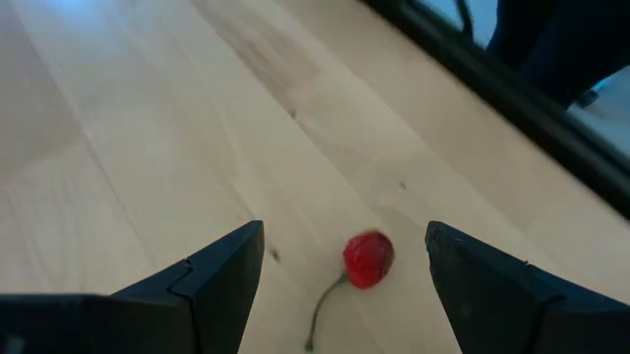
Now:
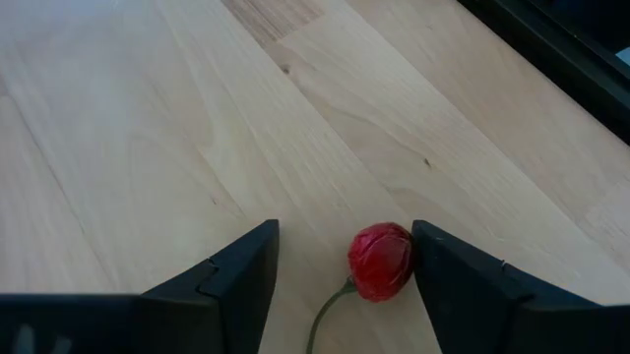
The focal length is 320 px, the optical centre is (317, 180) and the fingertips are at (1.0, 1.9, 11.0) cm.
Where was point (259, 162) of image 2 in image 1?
[273, 187]
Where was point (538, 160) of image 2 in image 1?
[494, 185]
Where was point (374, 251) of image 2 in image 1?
[362, 250]
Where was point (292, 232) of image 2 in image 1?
[298, 239]
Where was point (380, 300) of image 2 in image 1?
[366, 287]
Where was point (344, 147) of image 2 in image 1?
[338, 175]
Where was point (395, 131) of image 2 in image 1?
[378, 162]
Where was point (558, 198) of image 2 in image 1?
[508, 213]
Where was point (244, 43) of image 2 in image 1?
[261, 94]
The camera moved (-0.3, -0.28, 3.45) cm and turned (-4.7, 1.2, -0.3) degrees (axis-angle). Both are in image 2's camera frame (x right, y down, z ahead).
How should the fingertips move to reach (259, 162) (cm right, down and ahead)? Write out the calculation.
Match in image 1: (273, 187)
Lens distortion: small
Corrected for the turn = (273, 187) rotated by (4.7, -1.2, 0.3) degrees = (266, 160)
Shift in x = 266 - 259 = 7 px, too small to triangulate
Depth ~ 11.6 cm
Right of the camera = (x - centre x) * depth / focal length = (259 - 317) * 11.6 / 320 = -2.1 cm
Down from the camera = (y - centre y) * depth / focal length = (162 - 180) * 11.6 / 320 = -0.7 cm
From the fingertips = (right, down, depth) - fingertips = (-2.1, -0.7, 11.6) - (1.0, 1.9, 11.0) = (-3.1, -2.6, 0.6) cm
Is that point where the fingertips would close? no
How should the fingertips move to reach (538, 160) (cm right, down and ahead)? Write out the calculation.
Match in image 1: (494, 185)
Lens distortion: small
Corrected for the turn = (494, 185) rotated by (4.7, -1.2, 0.3) degrees = (486, 160)
Shift in x = 486 - 538 = -52 px
Pixels from centre = 486 - 317 = 169 px
Depth = (focal length * move right - pixels from centre * move ahead) / shift = (320 * (-0.3) - 169 * 3.45) / (-52) = (-96 - 583.05) / (-52) = -679.05 / (-52) = 13.1 cm
Right of the camera ~ 9.2 cm
Down from the camera ~ -0.8 cm
From the fingertips = (right, down, depth) - fingertips = (9.2, -0.8, 13.1) - (1.0, 1.9, 11.0) = (8.2, -2.7, 2.1) cm
Is that point where the fingertips would close? no
